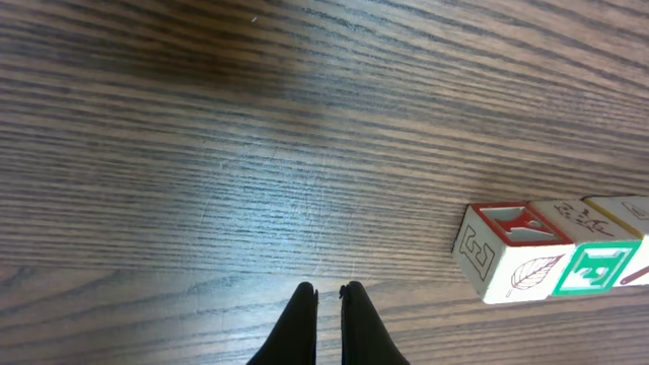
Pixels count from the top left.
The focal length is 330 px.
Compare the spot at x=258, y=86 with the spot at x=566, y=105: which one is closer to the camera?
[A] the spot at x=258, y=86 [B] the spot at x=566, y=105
[A]
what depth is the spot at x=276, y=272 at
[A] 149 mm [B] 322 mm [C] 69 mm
[A]
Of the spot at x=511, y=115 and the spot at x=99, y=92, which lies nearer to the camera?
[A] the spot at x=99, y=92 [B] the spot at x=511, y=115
[A]
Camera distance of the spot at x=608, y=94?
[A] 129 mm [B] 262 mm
[A]
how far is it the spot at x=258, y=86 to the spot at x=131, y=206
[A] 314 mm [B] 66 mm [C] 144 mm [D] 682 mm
[B]
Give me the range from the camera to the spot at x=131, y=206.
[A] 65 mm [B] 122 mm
[B]
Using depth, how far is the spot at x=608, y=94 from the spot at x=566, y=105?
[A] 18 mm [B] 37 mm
[A]
